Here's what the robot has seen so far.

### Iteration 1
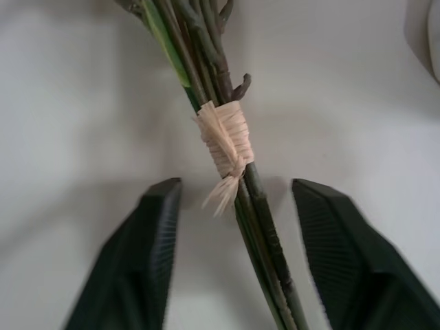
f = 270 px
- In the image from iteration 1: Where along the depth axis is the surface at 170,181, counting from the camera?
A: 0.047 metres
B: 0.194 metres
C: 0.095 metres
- C

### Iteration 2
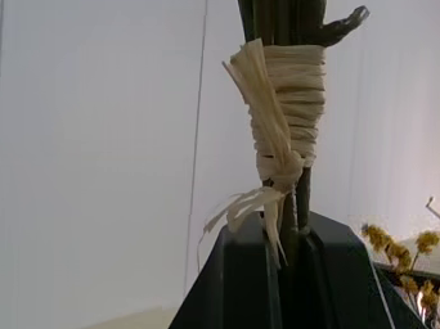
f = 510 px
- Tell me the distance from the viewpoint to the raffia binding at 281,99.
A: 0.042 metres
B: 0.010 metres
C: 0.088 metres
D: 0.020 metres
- C
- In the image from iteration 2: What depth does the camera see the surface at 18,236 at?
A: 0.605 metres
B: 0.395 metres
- A
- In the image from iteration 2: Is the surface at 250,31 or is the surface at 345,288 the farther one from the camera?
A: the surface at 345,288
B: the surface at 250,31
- B
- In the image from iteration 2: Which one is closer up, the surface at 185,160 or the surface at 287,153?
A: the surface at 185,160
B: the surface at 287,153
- B
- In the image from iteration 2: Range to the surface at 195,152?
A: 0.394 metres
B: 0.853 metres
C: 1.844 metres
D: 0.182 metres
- B
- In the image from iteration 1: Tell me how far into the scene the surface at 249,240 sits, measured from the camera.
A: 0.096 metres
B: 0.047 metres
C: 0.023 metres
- A
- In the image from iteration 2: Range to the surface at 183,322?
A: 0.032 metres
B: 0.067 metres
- B
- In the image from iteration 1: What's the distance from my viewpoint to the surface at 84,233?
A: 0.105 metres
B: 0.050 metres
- A
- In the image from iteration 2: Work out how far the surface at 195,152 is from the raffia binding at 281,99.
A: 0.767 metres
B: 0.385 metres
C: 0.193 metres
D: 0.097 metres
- A
